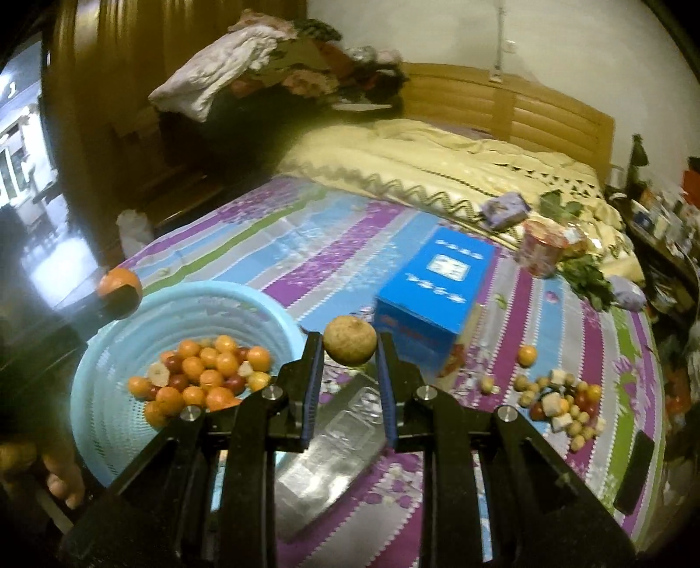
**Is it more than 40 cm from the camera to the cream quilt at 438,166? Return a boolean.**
True

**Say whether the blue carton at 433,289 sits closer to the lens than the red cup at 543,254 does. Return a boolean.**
True

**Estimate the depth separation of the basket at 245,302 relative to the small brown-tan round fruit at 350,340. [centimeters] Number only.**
26.8

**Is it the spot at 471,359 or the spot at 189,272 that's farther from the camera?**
spot at 189,272

